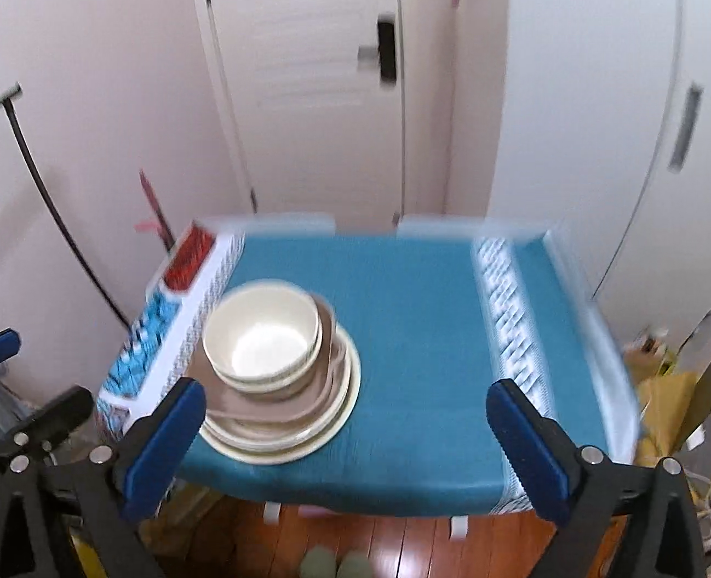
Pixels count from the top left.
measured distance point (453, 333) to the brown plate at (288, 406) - 0.228 m
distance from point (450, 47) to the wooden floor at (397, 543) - 1.551 m
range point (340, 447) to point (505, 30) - 0.639 m
